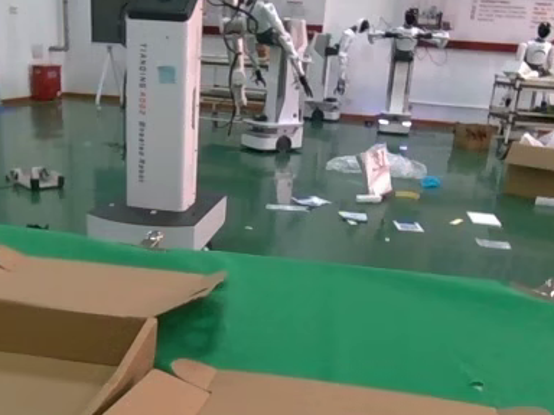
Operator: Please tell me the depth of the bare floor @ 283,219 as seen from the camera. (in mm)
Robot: Maybe 3597 mm.
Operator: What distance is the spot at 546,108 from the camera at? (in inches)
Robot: Around 234.8 in.
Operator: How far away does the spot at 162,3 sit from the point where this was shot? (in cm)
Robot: Roughly 245.9 cm from the viewpoint.
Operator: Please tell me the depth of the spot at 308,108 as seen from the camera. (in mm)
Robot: It's roughly 6895 mm from the lens.
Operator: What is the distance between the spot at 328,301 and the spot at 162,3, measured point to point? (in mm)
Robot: It's about 2118 mm.
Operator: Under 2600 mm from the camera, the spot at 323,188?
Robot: No.
